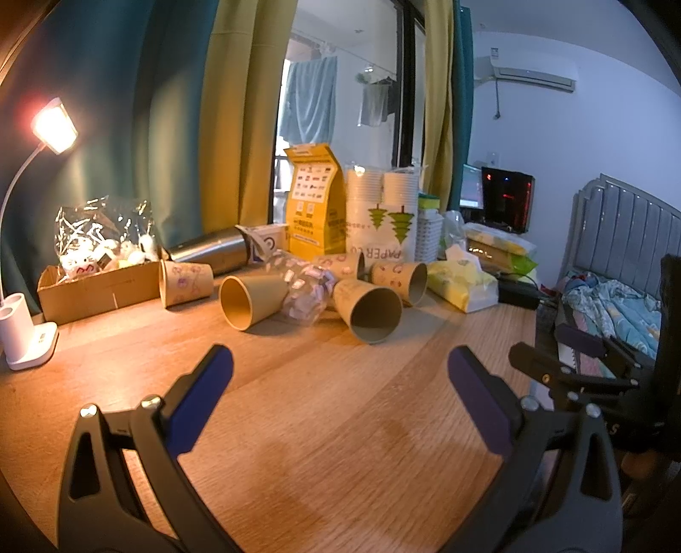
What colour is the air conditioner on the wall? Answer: White
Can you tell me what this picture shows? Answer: A robot gripper reaches over a wooden table with tipped-over paper cups, packages and a lit lamp, in a room with curtains, a window and a bed.
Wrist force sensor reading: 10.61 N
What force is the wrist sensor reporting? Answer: 10.61 N
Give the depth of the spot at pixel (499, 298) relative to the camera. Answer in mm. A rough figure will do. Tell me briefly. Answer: 424 millimeters from the camera.
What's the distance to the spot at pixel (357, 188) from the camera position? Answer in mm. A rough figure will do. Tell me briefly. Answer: 488 millimeters or so.
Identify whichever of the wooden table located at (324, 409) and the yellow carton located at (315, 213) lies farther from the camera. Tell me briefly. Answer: The yellow carton.
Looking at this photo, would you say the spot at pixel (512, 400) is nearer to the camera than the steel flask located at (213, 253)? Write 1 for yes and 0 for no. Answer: 1
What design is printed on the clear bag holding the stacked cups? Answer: It has green tree shapes printed on it.
